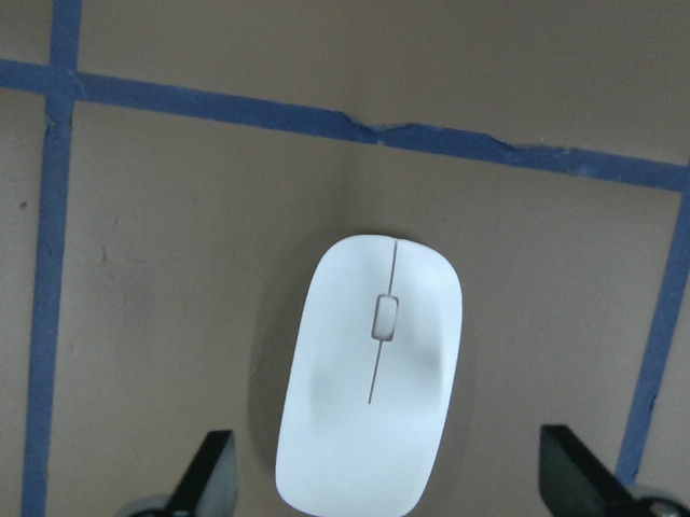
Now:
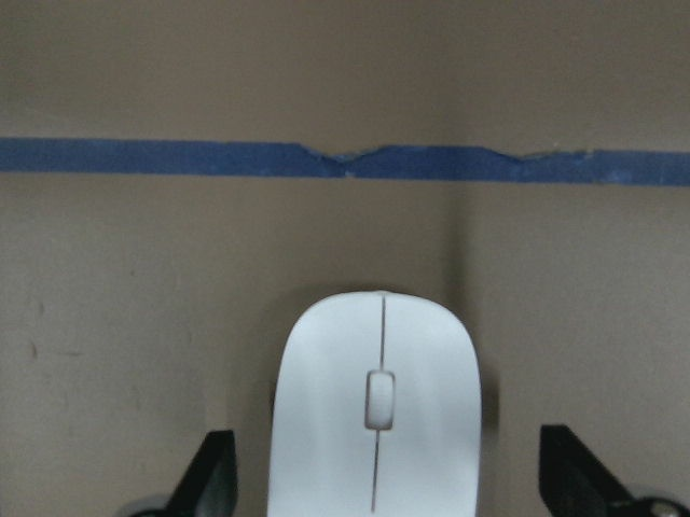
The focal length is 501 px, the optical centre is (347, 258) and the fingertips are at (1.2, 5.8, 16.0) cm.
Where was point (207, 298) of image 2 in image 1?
[253, 228]
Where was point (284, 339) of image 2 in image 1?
[313, 265]
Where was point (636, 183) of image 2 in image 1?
[600, 178]
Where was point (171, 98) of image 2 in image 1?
[246, 62]
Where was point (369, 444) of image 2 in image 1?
[373, 350]
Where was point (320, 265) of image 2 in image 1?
[348, 211]
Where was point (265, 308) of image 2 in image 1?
[299, 240]
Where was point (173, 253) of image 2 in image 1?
[230, 187]
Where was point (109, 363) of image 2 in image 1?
[165, 271]
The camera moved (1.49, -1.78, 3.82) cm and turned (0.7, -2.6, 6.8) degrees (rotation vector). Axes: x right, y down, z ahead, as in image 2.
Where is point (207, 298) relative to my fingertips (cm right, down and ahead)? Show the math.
Same point in image 1: (253, 228)
Lens distortion: small
Corrected for the turn = (253, 228) rotated by (-0.7, 2.6, -6.8) degrees = (274, 244)
Parallax in x = 274 - 207 = 67 px
Pixels from centre = 274 - 347 = -73 px
Depth = (focal length * move right - pixels from centre * move ahead) / parallax = (501 * 1.49 - (-73) * 3.82) / 67 = (746.49 - (-278.86)) / 67 = 1025.35 / 67 = 15.3 cm
Right of the camera = (x - centre x) * depth / focal length = (207 - 347) * 15.3 / 501 = -4.3 cm
Down from the camera = (y - centre y) * depth / focal length = (298 - 258) * 15.3 / 501 = 1.2 cm
Offset = (right, down, depth) - fingertips = (-4.3, 1.2, 15.3) - (1.2, 5.8, 16.0) = (-5.5, -4.6, -0.7) cm
Would closing now pinch that exact spot? no
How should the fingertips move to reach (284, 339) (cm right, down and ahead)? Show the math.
Same point in image 1: (313, 265)
Lens distortion: small
Corrected for the turn = (313, 265) rotated by (-0.7, 2.6, -6.8) degrees = (337, 274)
Parallax in y = 274 - 339 = -65 px
Pixels from centre = 274 - 258 = 16 px
Depth = (focal length * move down - pixels from centre * move ahead) / parallax = (501 * (-1.78) - 16 * 3.82) / (-65) = (-891.78 - 61.12) / (-65) = -952.9 / (-65) = 14.7 cm
Right of the camera = (x - centre x) * depth / focal length = (284 - 347) * 14.7 / 501 = -1.8 cm
Down from the camera = (y - centre y) * depth / focal length = (339 - 258) * 14.7 / 501 = 2.4 cm
Offset = (right, down, depth) - fingertips = (-1.8, 2.4, 14.7) - (1.2, 5.8, 16.0) = (-3.0, -3.4, -1.3) cm
Would closing now pinch that exact spot? no
